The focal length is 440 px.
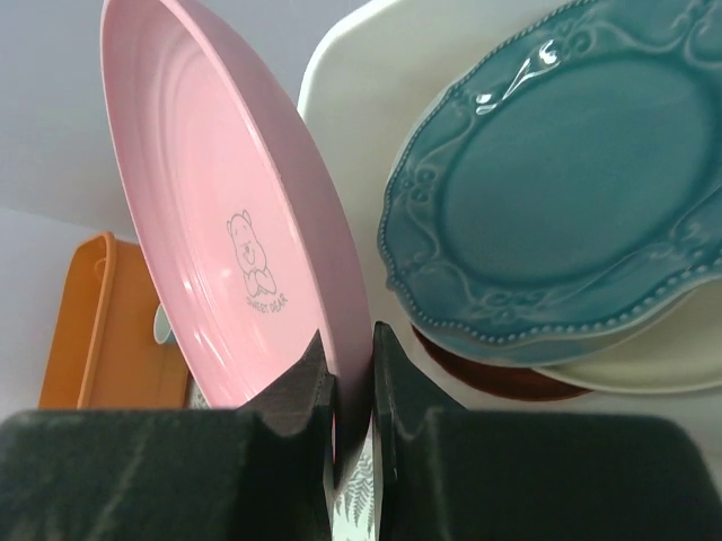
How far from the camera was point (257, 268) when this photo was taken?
7.80 inches

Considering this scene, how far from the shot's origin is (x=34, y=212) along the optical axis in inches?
32.90

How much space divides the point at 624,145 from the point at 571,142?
27mm

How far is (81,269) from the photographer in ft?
2.708

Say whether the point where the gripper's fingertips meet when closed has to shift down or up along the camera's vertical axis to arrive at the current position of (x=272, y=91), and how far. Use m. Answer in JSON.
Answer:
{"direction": "up", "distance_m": 0.062}

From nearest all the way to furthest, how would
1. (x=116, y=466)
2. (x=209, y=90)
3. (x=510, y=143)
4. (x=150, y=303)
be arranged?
(x=116, y=466), (x=209, y=90), (x=510, y=143), (x=150, y=303)

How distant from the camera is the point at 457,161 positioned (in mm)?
269

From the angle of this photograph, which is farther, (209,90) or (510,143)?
(510,143)

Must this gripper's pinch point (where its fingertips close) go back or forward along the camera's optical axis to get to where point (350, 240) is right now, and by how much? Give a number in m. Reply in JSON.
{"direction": "back", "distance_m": 0.041}

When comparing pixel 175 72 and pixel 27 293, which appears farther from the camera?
pixel 27 293

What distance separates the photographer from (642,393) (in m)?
0.214

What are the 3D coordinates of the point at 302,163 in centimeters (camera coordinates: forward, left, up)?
(9.9, 1.3, 2.5)

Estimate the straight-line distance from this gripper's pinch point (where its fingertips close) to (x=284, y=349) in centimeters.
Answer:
5.5

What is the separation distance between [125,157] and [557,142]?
0.726ft

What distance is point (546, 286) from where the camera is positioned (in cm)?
19.1

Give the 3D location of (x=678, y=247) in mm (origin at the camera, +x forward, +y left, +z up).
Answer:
(152, -110, 10)

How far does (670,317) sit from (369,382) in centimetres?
19.5

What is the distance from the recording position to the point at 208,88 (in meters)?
0.172

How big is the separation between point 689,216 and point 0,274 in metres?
0.999

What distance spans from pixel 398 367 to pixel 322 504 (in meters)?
0.043

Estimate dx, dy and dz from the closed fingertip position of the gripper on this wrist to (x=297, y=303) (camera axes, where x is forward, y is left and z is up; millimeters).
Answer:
(28, 24, 8)

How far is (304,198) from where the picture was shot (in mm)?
96

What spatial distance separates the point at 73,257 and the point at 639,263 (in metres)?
0.908

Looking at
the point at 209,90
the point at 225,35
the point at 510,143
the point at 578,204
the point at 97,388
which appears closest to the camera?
the point at 225,35

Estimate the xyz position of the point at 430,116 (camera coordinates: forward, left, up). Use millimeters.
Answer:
(289, -45, 104)

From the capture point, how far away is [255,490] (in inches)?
1.39

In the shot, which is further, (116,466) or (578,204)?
(578,204)
